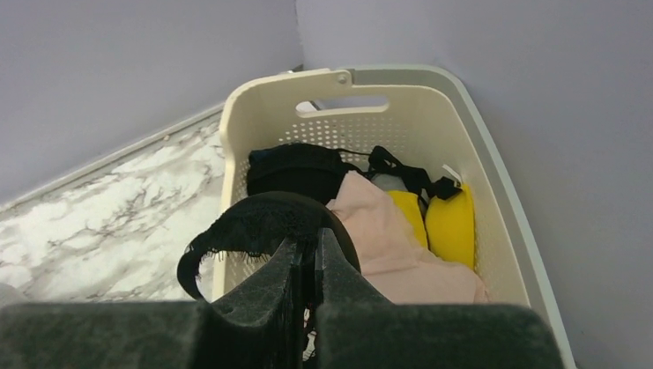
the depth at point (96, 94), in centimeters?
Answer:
Maybe 56.9 centimetres.
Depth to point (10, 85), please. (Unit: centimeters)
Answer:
Depth: 49.6 centimetres.
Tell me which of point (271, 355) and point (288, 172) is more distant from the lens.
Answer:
Point (288, 172).
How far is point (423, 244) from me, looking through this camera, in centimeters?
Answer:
The depth is 44.1 centimetres.
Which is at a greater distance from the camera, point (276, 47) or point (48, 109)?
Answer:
That would be point (276, 47).
